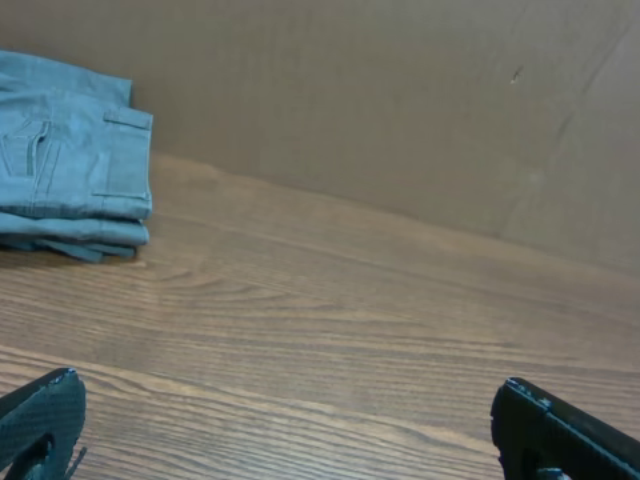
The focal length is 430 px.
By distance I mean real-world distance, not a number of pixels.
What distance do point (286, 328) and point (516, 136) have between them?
43.2 cm

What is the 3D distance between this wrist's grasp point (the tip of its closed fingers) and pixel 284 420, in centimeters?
21.1

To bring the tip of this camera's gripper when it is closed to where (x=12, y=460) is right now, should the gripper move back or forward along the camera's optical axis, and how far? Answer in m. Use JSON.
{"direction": "back", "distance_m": 0.026}

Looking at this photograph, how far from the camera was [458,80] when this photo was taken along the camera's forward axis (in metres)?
0.555

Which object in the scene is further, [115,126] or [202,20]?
[202,20]

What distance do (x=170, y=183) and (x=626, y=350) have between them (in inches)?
22.16

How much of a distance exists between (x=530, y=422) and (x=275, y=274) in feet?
1.152

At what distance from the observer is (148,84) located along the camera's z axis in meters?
0.536

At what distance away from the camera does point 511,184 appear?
637 mm

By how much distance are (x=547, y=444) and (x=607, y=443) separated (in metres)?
0.014

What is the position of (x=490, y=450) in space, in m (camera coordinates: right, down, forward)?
(0.123, 0.153, 0.321)

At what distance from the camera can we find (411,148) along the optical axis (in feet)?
1.968

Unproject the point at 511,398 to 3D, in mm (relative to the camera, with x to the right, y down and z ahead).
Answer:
(39, 33, 91)

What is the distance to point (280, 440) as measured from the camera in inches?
10.76

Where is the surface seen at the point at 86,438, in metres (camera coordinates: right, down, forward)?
(-0.132, 0.112, 0.234)

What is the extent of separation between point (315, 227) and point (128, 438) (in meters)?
0.339

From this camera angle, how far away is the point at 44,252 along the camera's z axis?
0.347 m

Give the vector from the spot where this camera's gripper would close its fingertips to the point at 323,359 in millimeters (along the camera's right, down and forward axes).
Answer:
(9, 61, 252)

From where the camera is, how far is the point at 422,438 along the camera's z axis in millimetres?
311

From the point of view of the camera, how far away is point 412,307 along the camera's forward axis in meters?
0.451

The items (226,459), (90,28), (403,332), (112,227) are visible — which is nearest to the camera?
(226,459)

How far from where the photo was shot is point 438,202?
645 millimetres

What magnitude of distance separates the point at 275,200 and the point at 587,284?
0.458 m

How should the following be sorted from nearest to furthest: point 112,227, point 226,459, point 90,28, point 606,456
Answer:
point 606,456, point 226,459, point 112,227, point 90,28

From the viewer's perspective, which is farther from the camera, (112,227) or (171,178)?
(171,178)

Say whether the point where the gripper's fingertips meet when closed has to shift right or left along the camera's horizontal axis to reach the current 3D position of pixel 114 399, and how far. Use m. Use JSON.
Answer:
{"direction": "left", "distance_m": 0.121}

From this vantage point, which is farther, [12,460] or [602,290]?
[602,290]
